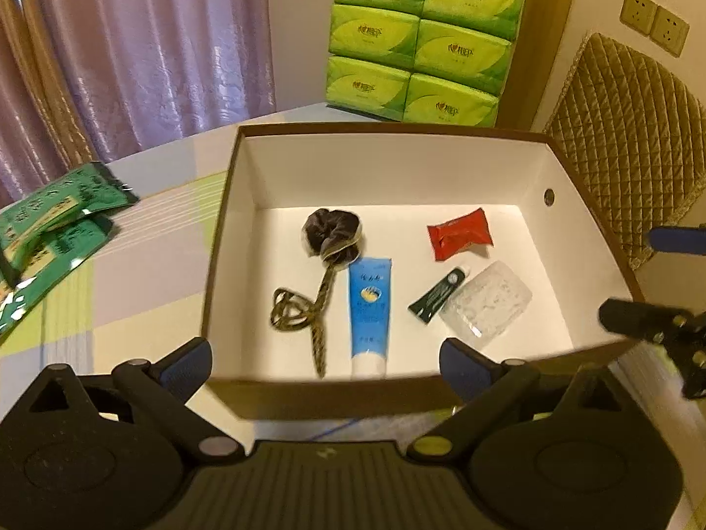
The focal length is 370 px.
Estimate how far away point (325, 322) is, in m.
0.331
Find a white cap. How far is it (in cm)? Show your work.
Position in the image: (366, 364)
Opposite edges: (352, 365), (386, 364)
Apparent span = sqrt((386 - 352)**2 + (365 - 364)**2) = 34 px
Real span ~ 2.8 cm
Distance = focal length * real span / apparent span = 370 * 2.8 / 34 = 30.5 cm
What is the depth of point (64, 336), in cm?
30.7
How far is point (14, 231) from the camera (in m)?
0.332
